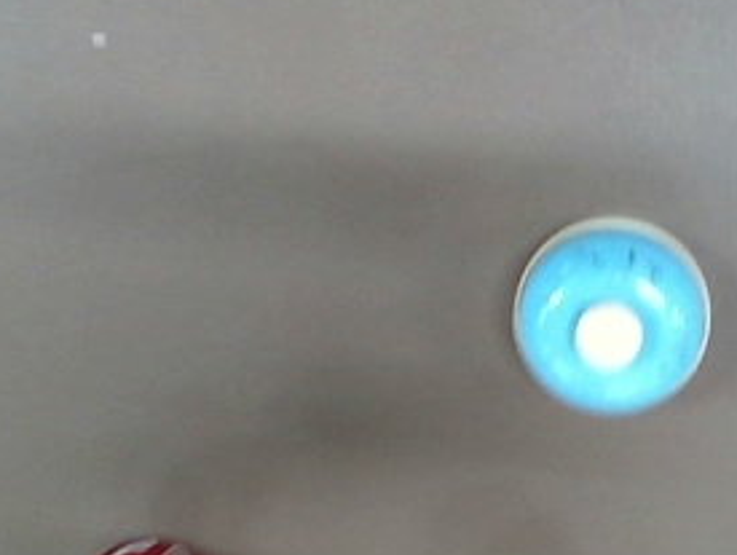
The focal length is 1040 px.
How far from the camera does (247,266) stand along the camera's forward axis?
372mm

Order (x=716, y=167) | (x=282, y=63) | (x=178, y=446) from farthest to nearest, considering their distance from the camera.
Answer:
(x=178, y=446) > (x=282, y=63) > (x=716, y=167)

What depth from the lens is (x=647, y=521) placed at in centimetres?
35.0

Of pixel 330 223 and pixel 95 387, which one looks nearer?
pixel 330 223

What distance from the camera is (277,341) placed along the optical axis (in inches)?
14.69

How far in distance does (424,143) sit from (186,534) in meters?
0.170

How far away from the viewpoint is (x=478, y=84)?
343mm

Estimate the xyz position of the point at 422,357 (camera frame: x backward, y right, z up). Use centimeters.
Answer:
(-36.1, 1.9, -2.8)

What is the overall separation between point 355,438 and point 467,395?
44 millimetres

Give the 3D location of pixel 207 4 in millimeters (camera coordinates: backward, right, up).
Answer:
(-362, -54, 94)

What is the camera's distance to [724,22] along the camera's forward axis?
0.321m

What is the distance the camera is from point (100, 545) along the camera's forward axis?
0.402 metres

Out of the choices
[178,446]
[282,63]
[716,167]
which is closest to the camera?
[716,167]

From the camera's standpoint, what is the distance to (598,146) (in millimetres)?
337

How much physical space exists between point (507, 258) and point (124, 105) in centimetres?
14.5

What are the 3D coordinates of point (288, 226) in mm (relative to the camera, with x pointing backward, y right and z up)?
(-366, -27, 18)

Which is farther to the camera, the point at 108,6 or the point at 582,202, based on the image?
the point at 108,6

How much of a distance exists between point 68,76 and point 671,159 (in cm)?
21.2

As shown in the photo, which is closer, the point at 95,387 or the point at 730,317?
the point at 730,317

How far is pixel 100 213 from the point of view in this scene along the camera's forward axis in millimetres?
382

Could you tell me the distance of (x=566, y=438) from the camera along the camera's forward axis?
35.3 cm

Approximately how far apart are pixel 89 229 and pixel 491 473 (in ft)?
0.552

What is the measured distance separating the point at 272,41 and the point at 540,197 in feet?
0.347
